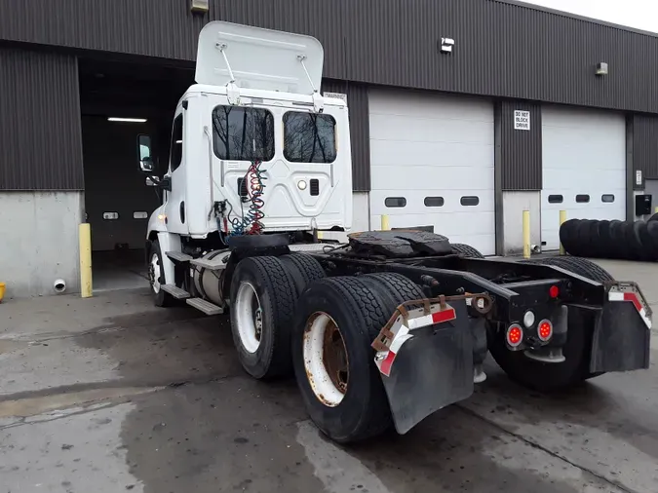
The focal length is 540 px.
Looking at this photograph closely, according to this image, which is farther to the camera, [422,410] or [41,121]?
[41,121]

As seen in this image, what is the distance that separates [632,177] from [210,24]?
50.2ft

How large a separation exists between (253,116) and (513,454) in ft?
14.6

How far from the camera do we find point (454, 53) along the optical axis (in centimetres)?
1315

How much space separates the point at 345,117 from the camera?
267 inches

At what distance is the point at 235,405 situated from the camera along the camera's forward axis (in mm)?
4129

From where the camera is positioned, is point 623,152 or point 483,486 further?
point 623,152

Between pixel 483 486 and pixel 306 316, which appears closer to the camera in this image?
pixel 483 486

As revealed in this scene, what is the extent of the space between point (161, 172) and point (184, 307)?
198 cm

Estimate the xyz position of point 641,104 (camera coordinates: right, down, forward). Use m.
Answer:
(9.55, -4.33, 16.45)

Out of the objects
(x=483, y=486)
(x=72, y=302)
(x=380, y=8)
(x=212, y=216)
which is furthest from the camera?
(x=380, y=8)

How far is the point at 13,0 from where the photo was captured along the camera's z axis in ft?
28.6

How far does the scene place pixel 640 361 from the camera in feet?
11.9

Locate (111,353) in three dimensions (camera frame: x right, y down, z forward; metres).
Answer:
(-2.28, 1.12, 5.66)

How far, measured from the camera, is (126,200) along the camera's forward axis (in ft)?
60.6

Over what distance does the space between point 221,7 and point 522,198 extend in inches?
362

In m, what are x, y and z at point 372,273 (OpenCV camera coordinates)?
(0.33, 0.20, 4.06)

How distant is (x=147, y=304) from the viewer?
8281 mm

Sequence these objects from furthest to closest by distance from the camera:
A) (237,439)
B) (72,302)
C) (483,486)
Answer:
(72,302), (237,439), (483,486)

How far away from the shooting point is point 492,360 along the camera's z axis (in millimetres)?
5270

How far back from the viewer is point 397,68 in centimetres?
1241

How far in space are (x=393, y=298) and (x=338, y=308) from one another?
0.34 metres

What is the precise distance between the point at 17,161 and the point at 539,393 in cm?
872
